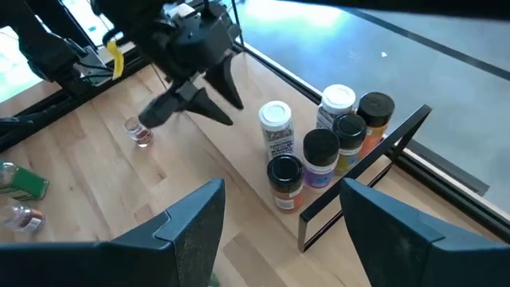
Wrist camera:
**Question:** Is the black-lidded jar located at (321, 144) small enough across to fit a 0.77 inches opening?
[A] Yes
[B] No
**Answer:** B

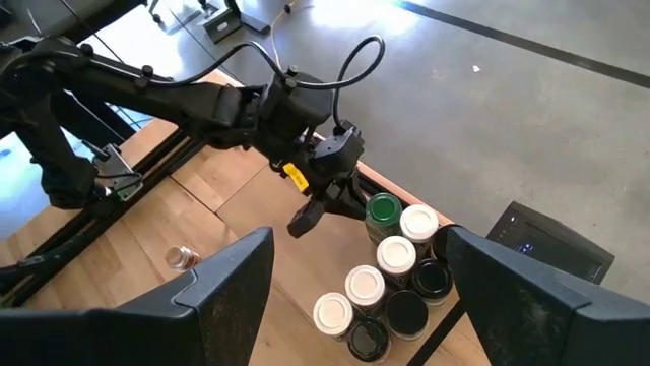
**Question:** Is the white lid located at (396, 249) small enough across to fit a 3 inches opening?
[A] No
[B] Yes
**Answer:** B

